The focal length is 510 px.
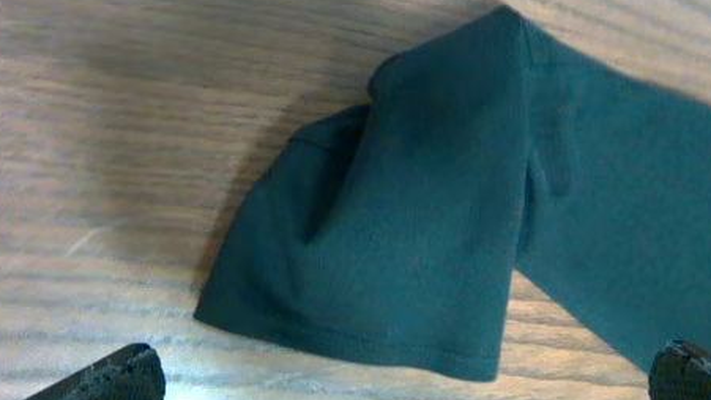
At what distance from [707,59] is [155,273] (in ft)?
0.977

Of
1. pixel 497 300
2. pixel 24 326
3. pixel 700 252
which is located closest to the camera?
pixel 24 326

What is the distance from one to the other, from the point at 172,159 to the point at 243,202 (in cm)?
3.0

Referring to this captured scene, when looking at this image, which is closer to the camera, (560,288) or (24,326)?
(24,326)

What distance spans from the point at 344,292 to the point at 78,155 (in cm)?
10.6

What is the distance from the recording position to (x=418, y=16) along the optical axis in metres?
0.223

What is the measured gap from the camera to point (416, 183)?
200 millimetres

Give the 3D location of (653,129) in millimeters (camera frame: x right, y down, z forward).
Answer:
(155, -36, 250)

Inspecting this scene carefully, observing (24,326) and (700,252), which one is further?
(700,252)

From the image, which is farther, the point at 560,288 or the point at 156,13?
the point at 560,288

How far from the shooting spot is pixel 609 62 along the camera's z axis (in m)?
0.248

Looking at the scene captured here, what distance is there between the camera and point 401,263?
0.656ft

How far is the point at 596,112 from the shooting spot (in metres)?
0.241

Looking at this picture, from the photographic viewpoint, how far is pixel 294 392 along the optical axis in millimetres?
202

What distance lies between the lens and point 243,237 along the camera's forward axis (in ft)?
0.645

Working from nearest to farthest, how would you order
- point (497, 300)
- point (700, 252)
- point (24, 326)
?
point (24, 326), point (497, 300), point (700, 252)

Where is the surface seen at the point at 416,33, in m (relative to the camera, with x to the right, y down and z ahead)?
(0.027, -0.073, 0.223)

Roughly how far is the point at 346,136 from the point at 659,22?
0.189 metres

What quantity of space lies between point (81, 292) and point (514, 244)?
0.538 feet

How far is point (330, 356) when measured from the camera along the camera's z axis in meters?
0.203

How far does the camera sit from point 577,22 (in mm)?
245

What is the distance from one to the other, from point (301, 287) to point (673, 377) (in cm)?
13.5

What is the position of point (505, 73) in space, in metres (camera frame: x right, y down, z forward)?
(0.064, -0.054, 0.213)
